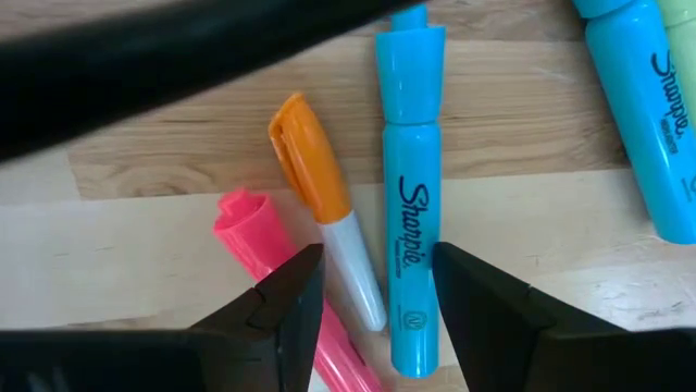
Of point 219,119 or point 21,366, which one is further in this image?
point 219,119

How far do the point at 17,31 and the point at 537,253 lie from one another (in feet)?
0.580

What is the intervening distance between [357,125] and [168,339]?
8.4cm

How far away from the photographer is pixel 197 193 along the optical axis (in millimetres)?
108

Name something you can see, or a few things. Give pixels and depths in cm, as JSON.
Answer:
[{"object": "orange cap", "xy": [326, 218], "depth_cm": 10.6}, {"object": "cyan marker", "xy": [408, 240], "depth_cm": 11.0}, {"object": "pink marker", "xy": [256, 245], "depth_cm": 10.6}]

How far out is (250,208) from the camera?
0.350ft

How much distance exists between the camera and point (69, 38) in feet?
0.283

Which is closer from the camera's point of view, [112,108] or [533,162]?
[112,108]

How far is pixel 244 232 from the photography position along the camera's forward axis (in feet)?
0.340

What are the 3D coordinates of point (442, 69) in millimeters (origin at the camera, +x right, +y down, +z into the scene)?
(25, -35, 94)

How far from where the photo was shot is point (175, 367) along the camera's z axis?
36 mm

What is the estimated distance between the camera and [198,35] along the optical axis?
0.296 ft

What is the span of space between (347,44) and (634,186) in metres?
0.123

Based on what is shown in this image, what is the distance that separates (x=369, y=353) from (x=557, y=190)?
0.320 ft

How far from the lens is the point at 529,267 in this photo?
0.142 m

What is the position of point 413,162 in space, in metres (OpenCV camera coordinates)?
(0.018, -0.010, 0.100)

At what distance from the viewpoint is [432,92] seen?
94 millimetres

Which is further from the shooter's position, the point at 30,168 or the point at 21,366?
the point at 30,168
